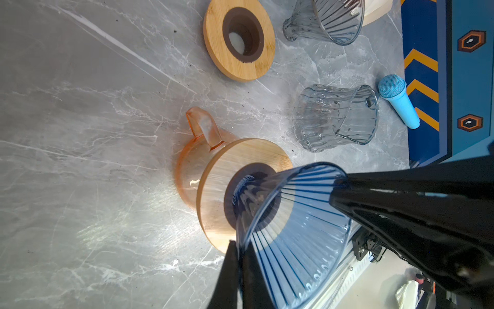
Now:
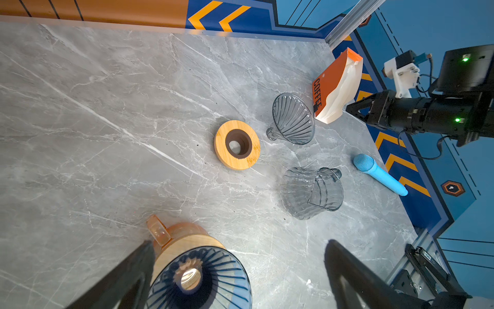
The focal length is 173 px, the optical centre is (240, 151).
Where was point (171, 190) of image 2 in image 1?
[137, 105]
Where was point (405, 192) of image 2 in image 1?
[417, 125]
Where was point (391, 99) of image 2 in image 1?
out of view
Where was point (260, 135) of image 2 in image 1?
[275, 28]
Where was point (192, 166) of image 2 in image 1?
[169, 68]
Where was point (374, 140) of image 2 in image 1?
[404, 59]
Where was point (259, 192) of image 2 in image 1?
[267, 116]
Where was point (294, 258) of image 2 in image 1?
hidden
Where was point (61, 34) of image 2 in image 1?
out of view
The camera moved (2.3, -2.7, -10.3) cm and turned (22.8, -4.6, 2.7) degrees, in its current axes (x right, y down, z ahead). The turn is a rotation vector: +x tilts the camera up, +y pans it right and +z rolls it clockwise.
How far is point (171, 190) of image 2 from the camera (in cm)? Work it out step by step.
Match in image 1: (137, 105)
Lens distortion: small
Without the rotation = (137, 105) rotated by (-22.8, 4.6, -2.7) degrees = (156, 180)
Shift in x = 156 - 171 = -15 px
Pixels from centre = 156 - 240 = -84 px
Depth = (focal length * move right - pixels from centre * move ahead) / shift = (173 * 2.3 - (-84) * (-10.3)) / (-15) = (397.9 - 865.2) / (-15) = -467.3 / (-15) = 31.2 cm
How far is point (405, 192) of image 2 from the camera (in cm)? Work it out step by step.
Match in image 1: (417, 125)
Lens distortion: small
Without the rotation = (417, 125) rotated by (-22.8, 4.6, -2.7) degrees = (450, 186)
Shift in x = 450 - 405 = 45 px
Pixels from centre = 450 - 240 = 210 px
Depth = (focal length * move right - pixels from centre * move ahead) / shift = (173 * 2.3 - 210 * (-10.3)) / 45 = (397.9 - (-2163)) / 45 = 2560.9 / 45 = 56.9 cm
